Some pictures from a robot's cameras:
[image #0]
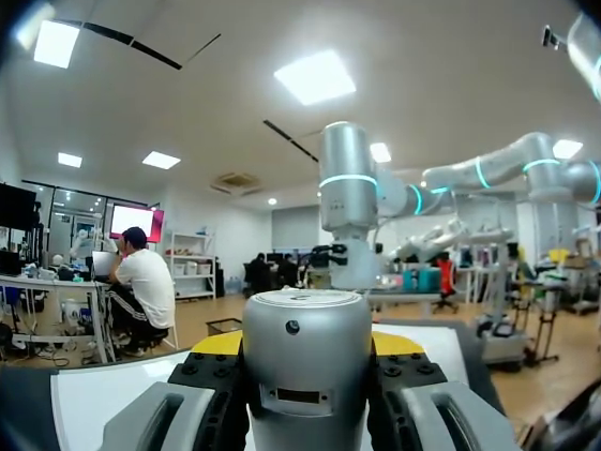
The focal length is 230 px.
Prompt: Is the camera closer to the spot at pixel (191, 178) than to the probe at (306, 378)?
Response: No

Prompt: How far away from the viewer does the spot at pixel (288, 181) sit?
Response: 4.77 m

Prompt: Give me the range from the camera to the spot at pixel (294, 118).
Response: 2.53 m

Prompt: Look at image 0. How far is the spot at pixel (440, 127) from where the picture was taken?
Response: 2.34 m

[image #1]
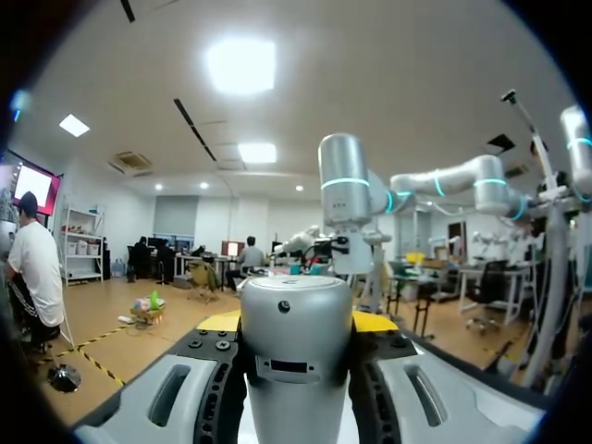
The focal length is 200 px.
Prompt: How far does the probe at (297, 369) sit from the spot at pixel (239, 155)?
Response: 3.58 m

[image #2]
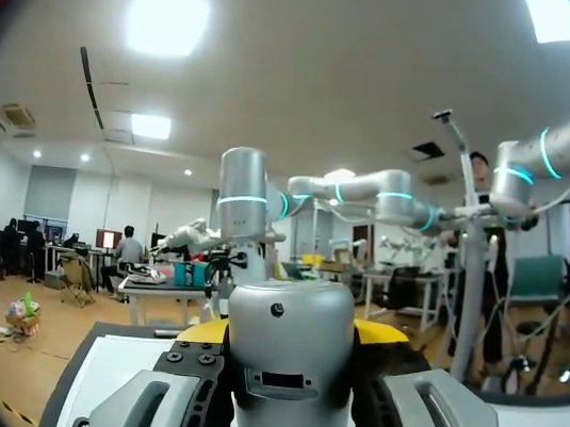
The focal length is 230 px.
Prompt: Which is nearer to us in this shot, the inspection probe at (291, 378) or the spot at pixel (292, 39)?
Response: The inspection probe at (291, 378)

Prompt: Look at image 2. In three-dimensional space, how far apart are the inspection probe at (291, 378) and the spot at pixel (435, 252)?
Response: 3.66 m

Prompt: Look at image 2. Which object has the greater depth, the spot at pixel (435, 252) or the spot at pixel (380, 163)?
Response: The spot at pixel (380, 163)

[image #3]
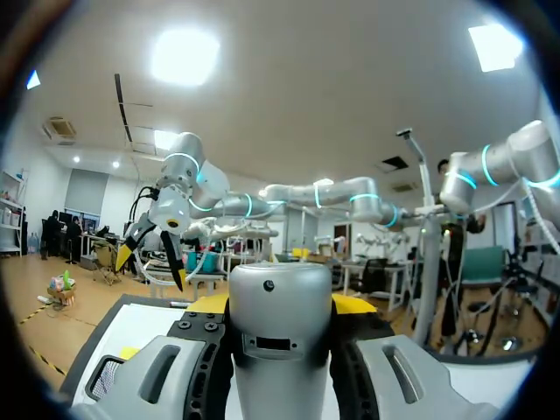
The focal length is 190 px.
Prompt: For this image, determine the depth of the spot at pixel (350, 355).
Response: 0.05 m

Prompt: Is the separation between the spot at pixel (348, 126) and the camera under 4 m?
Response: Yes

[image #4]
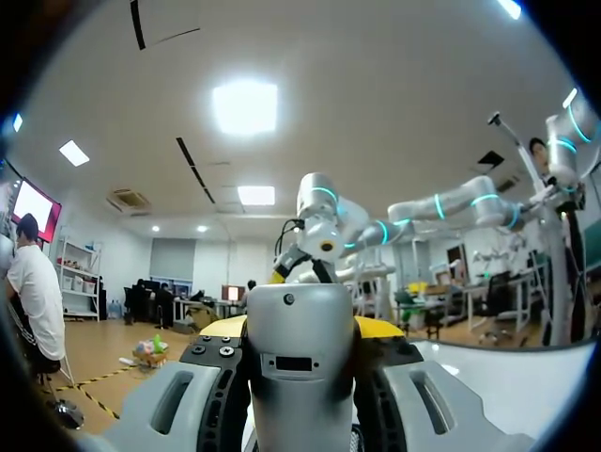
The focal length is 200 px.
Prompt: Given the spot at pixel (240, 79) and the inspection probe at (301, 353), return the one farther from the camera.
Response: The spot at pixel (240, 79)

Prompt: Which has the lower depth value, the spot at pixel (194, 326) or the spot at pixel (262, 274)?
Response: The spot at pixel (194, 326)

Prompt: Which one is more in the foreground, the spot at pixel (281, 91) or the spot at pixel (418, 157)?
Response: The spot at pixel (281, 91)

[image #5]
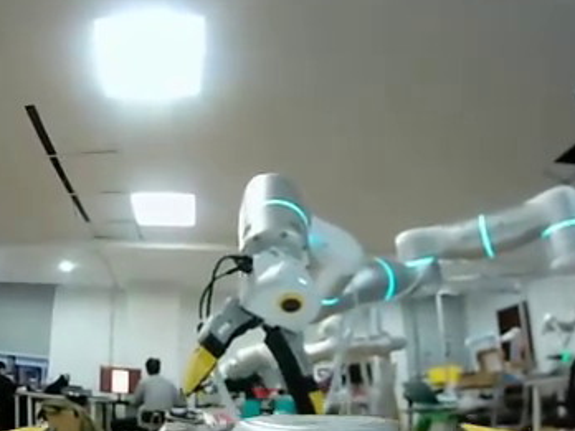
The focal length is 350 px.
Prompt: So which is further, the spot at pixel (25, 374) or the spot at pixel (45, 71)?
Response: The spot at pixel (25, 374)

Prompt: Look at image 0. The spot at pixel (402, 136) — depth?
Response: 2.75 m

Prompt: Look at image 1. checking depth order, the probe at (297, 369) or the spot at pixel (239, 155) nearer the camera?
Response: The probe at (297, 369)

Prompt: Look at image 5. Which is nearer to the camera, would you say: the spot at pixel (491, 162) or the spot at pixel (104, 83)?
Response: The spot at pixel (104, 83)

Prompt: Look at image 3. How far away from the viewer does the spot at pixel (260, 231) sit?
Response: 2.12 m

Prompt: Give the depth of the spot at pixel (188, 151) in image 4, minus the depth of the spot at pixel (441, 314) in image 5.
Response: -2.35 m

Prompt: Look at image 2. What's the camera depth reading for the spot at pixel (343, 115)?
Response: 2.44 m

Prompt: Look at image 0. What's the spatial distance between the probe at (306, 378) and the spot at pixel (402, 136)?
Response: 3.29 m

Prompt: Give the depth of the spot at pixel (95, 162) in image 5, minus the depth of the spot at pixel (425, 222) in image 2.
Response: 1.75 m

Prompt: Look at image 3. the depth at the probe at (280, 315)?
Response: 0.07 m

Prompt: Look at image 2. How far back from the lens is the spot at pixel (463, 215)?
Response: 0.73 m

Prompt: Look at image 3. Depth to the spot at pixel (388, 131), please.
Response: 2.10 m

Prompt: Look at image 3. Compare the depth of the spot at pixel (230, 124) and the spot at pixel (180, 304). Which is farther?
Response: The spot at pixel (230, 124)

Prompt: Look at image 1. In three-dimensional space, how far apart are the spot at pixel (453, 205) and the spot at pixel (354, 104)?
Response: 3.99 m

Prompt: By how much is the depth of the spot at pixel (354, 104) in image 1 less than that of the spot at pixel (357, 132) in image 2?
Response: 0.92 m

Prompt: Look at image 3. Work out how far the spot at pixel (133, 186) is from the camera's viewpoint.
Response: 3.56 m

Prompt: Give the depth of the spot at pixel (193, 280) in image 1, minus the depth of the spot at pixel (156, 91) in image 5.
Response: 1.46 m

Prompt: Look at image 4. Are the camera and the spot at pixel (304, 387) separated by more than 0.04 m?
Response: Yes

